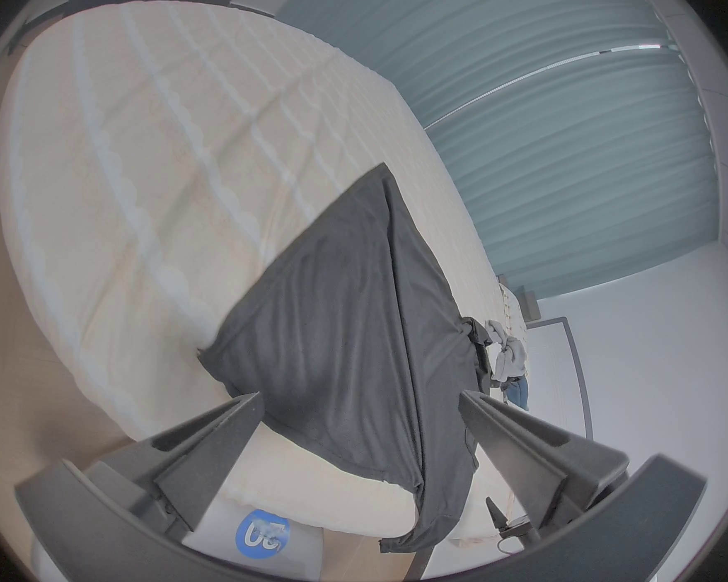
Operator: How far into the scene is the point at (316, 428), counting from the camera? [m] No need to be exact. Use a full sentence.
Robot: In this image, the depth of the point at (316, 428) is roughly 0.15 m.
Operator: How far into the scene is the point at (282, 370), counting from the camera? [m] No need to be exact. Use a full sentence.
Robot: In this image, the depth of the point at (282, 370) is roughly 0.14 m.
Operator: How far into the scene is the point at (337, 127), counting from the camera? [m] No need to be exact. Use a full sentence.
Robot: In this image, the depth of the point at (337, 127) is roughly 0.30 m.
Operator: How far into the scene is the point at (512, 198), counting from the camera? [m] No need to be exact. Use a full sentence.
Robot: In this image, the depth of the point at (512, 198) is roughly 1.27 m.
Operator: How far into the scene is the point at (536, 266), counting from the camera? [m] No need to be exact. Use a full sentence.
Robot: In this image, the depth of the point at (536, 266) is roughly 1.49 m.
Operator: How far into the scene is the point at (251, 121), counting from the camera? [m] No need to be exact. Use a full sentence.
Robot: In this image, the depth of the point at (251, 121) is roughly 0.18 m.
